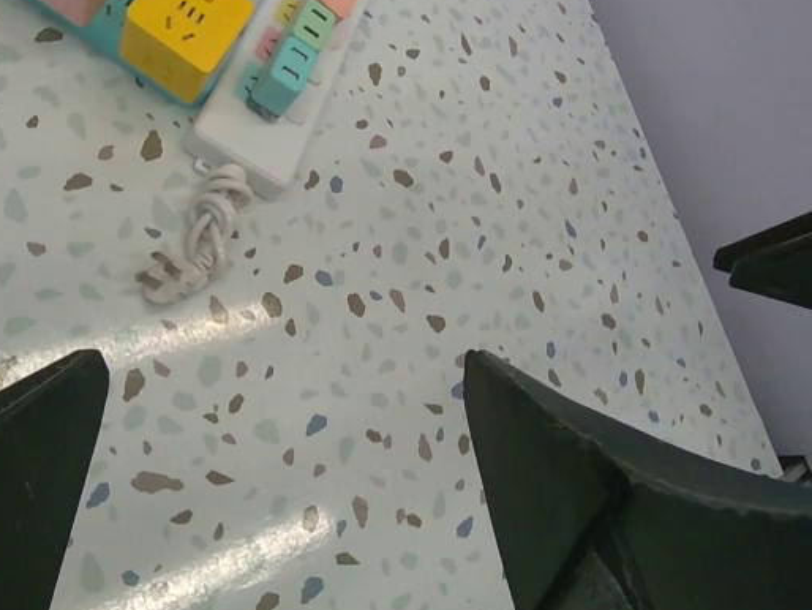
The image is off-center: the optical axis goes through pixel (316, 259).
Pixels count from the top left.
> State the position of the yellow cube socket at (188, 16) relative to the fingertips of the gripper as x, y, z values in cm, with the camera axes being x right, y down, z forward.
(-6.8, -16.9, 21.8)
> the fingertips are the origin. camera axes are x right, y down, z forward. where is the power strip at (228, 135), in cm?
(-5.3, -11.0, 27.7)
